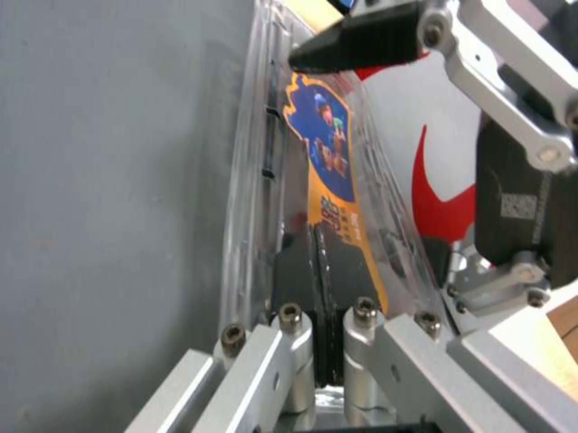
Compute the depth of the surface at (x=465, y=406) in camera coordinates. 6 cm
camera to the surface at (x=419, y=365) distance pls 7 cm
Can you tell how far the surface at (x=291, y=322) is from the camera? 9 cm
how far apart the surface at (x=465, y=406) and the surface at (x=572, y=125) 8 cm
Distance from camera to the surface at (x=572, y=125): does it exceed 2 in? yes
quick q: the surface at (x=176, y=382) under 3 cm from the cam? no
